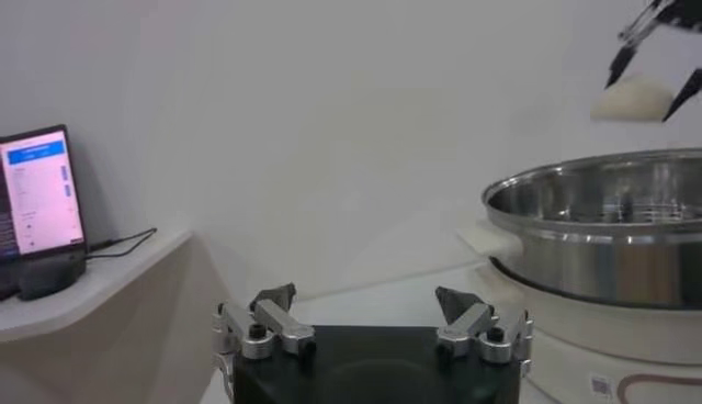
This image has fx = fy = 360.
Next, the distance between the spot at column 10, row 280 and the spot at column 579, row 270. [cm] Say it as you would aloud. seventy-eight centimetres
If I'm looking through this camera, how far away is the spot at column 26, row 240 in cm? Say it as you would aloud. sixty-six centimetres
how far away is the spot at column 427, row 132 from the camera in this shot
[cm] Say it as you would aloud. seventy centimetres
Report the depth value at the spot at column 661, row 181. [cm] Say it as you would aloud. forty-seven centimetres
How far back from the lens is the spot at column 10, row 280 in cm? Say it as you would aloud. fifty-six centimetres
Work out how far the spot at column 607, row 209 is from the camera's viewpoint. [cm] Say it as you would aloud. fifty centimetres
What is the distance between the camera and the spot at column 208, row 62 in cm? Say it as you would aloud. sixty-six centimetres
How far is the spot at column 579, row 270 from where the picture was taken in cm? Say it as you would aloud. thirty-two centimetres
